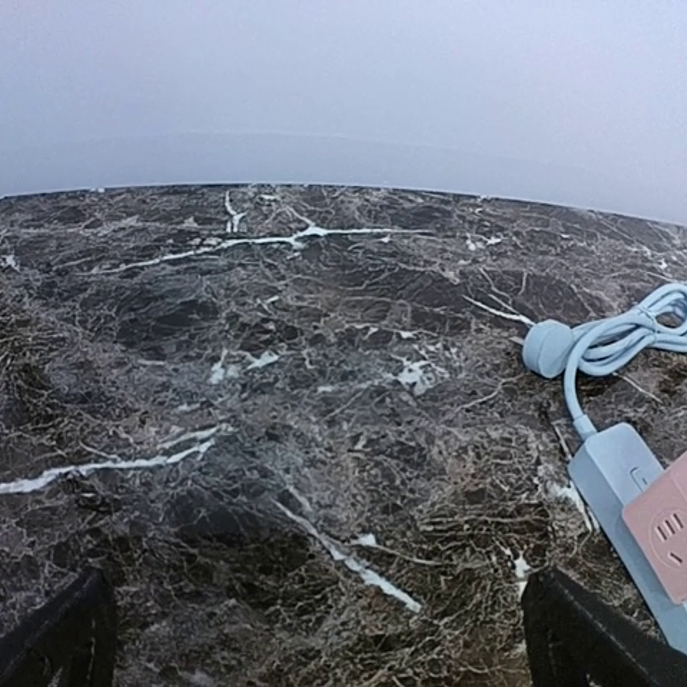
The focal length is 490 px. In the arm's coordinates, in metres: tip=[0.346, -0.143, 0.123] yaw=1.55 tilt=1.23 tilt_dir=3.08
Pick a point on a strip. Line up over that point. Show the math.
Strip: pixel (607, 467)
Where the gripper would land: (292, 676)
Offset right in the image ≈ 0.155 m
Offset up in the image ≈ 0.083 m
Image right, in the arm's axes = (cos(yaw), sin(yaw)) = (cos(1.55), sin(1.55)) = (0.021, 1.000)
Image up, in the arm's axes = (-sin(yaw), cos(yaw)) = (-1.000, 0.021)
Move = offset right × image right + offset up × image up = 0.155 × (0.021, 1.000) + 0.083 × (-1.000, 0.021) = (-0.080, 0.157) m
New position = tip + move = (0.346, -0.143) + (-0.080, 0.157) = (0.266, 0.014) m
Length of the move = √((-0.080)² + 0.157²) = 0.176 m
Lined up before the move (within 0.02 m)? 0.176 ≥ 0.02, so no
